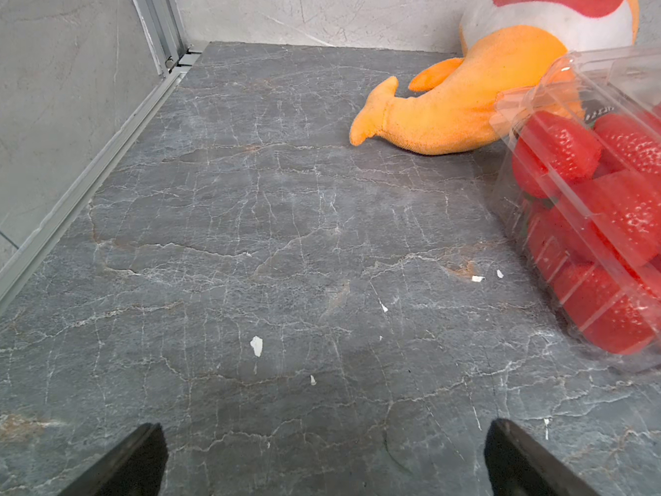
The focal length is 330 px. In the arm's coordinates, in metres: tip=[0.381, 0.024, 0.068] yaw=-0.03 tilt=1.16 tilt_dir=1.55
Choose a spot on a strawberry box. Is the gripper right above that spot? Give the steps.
Strawberry box: pixel (642, 198)
Going straight down, the gripper lands at: (328, 478)
Offset right in the picture ≈ 0.127 m
Offset up in the picture ≈ 0.078 m
Picture right, in the arm's axes = (cos(yaw), sin(yaw)) = (cos(-0.03), sin(-0.03)) = (1.000, -0.030)
Picture up, in the arm's axes = (-sin(yaw), cos(yaw)) = (0.030, 1.000)
Move = offset right · picture right + offset up · picture up = 0.127 · (1.000, -0.030) + 0.078 · (0.030, 1.000) = (0.129, 0.074) m
New position = tip + move = (0.381, 0.024) + (0.129, 0.074) = (0.510, 0.098) m
Length of the move = √(0.129² + 0.074²) = 0.149 m
Lined up (within 0.02 m)? 0.149 ≥ 0.02, so no
